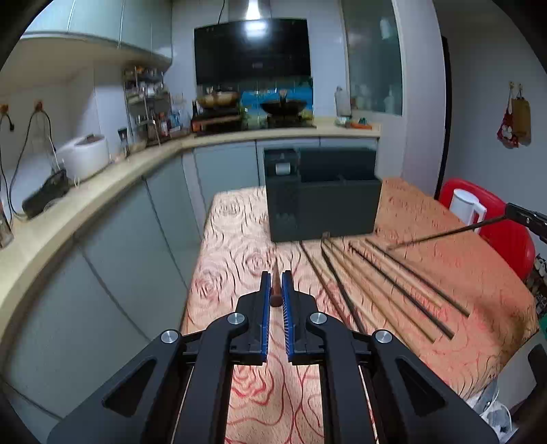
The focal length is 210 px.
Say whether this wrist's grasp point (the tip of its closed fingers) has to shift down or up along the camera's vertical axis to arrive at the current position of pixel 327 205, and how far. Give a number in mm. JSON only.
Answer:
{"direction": "up", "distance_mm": 72}

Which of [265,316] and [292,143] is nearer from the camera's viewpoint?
[265,316]

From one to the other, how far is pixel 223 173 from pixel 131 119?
0.781 meters

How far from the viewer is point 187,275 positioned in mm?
1106

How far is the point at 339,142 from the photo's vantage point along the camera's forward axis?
112.4 centimetres

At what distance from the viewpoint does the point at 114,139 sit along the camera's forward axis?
88.6 cm

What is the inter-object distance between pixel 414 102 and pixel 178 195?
135.5cm

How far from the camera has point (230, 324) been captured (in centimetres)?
7.0

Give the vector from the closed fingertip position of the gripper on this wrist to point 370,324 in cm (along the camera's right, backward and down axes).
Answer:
(12.5, -9.9, 9.2)

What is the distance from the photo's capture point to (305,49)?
3.712 ft

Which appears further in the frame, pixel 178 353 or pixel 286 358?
pixel 286 358

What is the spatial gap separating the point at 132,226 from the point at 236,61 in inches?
52.52

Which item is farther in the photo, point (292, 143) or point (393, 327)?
point (292, 143)

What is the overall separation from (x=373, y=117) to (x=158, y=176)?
1.293 metres

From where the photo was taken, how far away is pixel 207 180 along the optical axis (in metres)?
1.212

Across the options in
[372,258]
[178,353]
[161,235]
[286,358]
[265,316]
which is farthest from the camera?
[161,235]

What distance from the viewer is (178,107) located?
54.65 inches

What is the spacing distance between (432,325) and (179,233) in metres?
1.125

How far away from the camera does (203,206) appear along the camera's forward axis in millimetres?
1303

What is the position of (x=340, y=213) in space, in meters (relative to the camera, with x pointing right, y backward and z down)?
(0.121, -0.365, -0.024)

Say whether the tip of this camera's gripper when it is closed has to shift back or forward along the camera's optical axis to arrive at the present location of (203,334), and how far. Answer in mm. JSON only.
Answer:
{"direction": "back", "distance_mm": 67}

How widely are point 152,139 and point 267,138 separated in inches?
29.51

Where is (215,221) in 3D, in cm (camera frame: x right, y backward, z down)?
(-13.5, -48.2, -1.3)

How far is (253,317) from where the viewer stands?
3.07 inches

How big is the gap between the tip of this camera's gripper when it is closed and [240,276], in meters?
0.207

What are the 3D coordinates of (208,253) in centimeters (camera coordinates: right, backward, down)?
(-12.0, -37.9, 5.1)

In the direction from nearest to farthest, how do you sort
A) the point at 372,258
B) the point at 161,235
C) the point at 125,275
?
the point at 372,258
the point at 125,275
the point at 161,235
